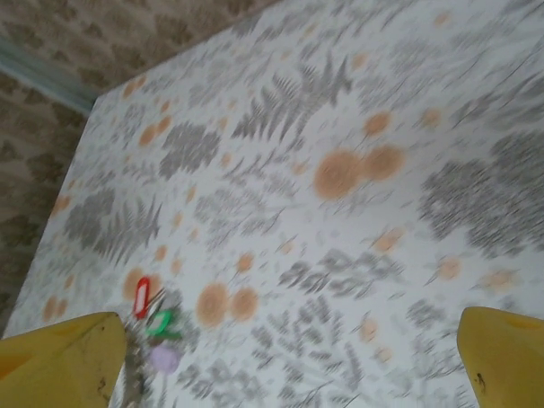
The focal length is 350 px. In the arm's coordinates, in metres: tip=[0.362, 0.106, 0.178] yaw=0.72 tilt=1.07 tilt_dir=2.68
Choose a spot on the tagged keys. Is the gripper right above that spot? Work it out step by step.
Tagged keys: pixel (160, 323)
Going straight down, the gripper lands at: (448, 356)
Error right in the picture ≈ -0.268 m
Error up in the picture ≈ 0.045 m
Picture right, in the arm's axes = (cos(yaw), sin(yaw)) = (cos(0.72), sin(0.72)) = (0.752, 0.659)
Picture up, in the arm's axes = (-sin(yaw), cos(yaw)) = (-0.659, 0.752)
Move = error right × picture right + error up × picture up = -0.268 × (0.752, 0.659) + 0.045 × (-0.659, 0.752) = (-0.231, -0.143) m
Goal = tip + move = (0.362, 0.106) + (-0.231, -0.143) = (0.131, -0.037) m
Distance to move = √((-0.231)² + (-0.143)²) = 0.272 m
Lined up (within 0.02 m)? 0.272 ≥ 0.02, so no
